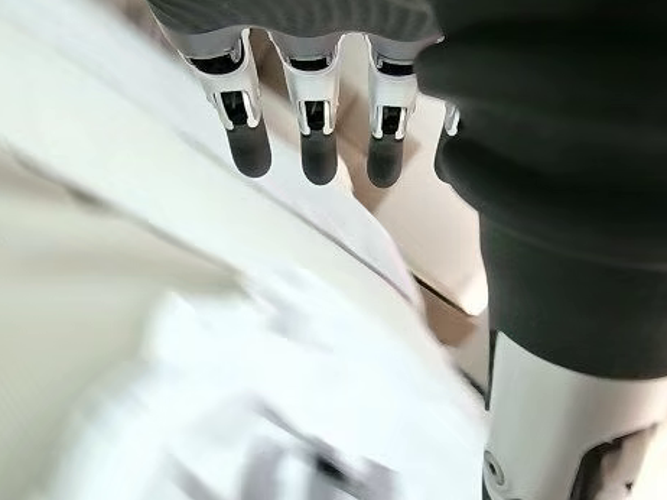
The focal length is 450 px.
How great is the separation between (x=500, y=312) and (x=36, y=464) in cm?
17.5

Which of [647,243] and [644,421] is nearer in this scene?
[647,243]

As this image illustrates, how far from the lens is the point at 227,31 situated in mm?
103

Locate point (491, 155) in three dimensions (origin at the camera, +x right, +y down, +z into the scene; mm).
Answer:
(22, -13, 63)

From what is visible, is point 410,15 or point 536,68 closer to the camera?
point 536,68

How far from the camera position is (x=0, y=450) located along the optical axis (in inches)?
6.42

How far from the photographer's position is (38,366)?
0.196 metres

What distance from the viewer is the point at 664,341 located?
6.8 centimetres

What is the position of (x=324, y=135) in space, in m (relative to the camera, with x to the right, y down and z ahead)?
(-0.003, -0.044, 0.174)

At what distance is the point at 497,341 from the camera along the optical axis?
0.091 m

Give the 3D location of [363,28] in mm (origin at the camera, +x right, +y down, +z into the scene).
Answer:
(6, -41, 84)

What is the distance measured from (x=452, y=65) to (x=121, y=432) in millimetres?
197

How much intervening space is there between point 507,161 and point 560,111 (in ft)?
0.033

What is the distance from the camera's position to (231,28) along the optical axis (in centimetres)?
10.0

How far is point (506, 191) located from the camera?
0.062 metres

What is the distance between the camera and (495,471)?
109 mm

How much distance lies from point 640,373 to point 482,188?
0.045 m

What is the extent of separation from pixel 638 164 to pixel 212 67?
0.111 meters

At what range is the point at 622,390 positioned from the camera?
0.079 meters

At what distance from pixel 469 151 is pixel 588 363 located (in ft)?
0.145
